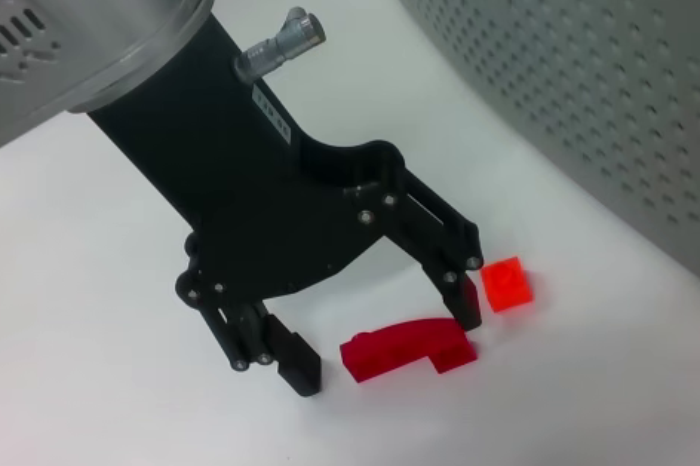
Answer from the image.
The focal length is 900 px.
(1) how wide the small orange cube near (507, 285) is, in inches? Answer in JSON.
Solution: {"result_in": 0.6}
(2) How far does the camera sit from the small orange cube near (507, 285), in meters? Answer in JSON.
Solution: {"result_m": 0.333}
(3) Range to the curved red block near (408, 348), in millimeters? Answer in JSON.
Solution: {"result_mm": 327}
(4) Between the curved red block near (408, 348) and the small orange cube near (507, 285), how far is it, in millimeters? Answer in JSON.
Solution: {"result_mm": 44}
